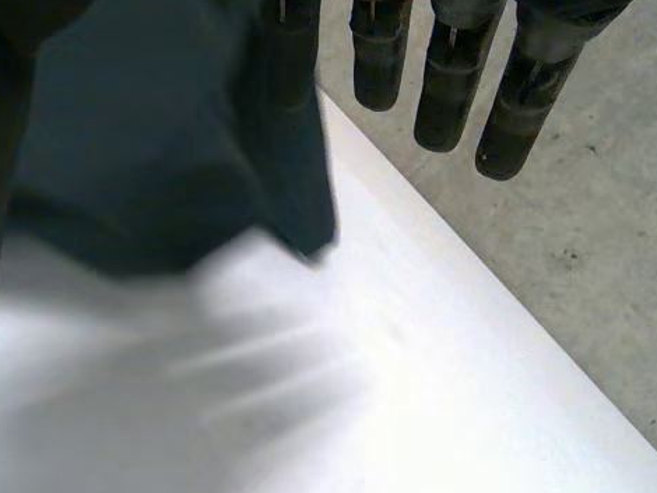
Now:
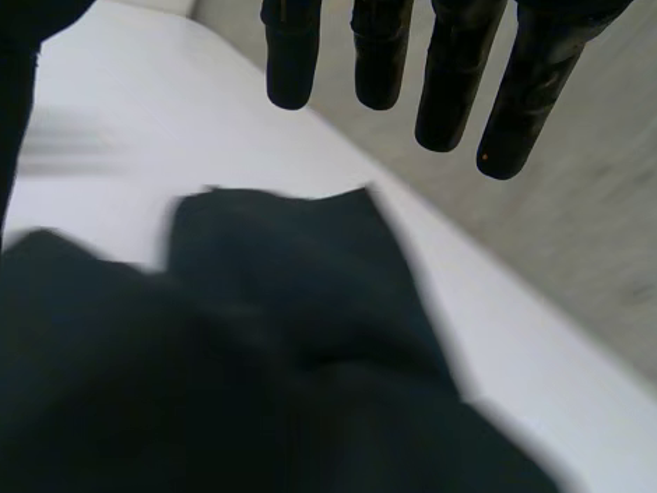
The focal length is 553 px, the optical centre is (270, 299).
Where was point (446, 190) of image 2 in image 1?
[404, 143]
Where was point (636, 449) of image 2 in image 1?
[549, 390]
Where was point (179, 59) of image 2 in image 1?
out of view
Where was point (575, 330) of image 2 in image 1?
[506, 290]
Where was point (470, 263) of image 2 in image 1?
[417, 209]
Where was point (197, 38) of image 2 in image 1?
out of view
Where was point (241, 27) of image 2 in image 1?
out of view
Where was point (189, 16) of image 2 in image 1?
out of view
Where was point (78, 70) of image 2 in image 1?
out of view
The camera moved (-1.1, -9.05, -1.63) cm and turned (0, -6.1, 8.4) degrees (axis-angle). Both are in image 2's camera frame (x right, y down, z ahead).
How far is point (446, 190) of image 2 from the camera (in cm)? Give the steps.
Match in image 1: (404, 143)
Lens distortion: small
With the camera's turn undone = (404, 143) rotated by (0, 6.1, -8.4) degrees = (443, 115)
Disparity in y = 115 - 190 = -75 px
Pixels from centre = 115 - 299 = -184 px
Depth = (focal length * move down - pixels from centre * move ahead) / disparity = (553 * (-9.05) - (-184) * (-1.63)) / (-75) = (-5004.65 - 299.92) / (-75) = -5304.57 / (-75) = 70.7 cm
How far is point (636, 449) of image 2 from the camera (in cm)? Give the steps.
Match in image 1: (549, 390)
Lens distortion: small
With the camera's turn undone = (549, 390) rotated by (0, 6.1, -8.4) degrees = (638, 347)
Disparity in y = 347 - 449 = -102 px
Pixels from centre = 347 - 299 = 48 px
Depth = (focal length * move down - pixels from centre * move ahead) / disparity = (553 * (-9.05) - 48 * (-1.63)) / (-102) = (-5004.65 - (-78.24)) / (-102) = -4926.41 / (-102) = 48.3 cm
